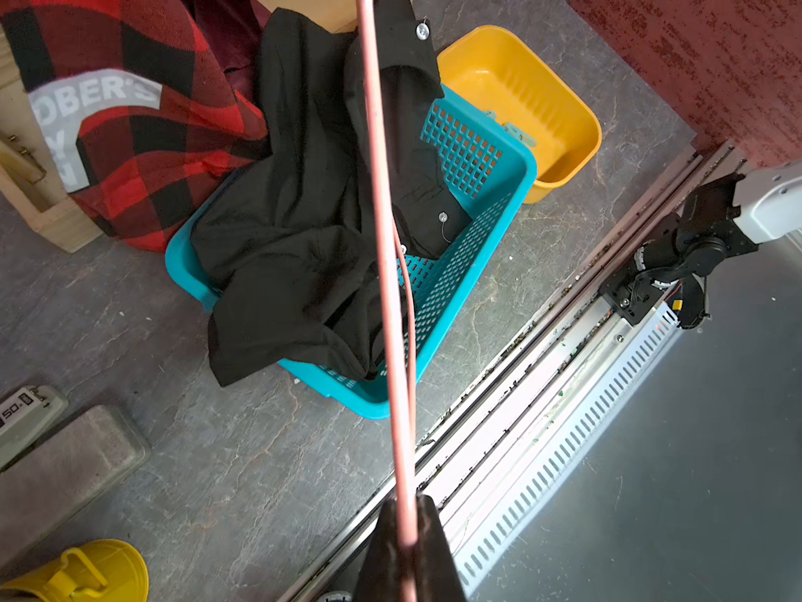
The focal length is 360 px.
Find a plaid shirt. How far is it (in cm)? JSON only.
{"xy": [148, 126], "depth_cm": 26.9}
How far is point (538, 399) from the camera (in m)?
0.465
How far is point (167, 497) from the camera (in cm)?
37.1
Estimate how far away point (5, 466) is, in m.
0.348
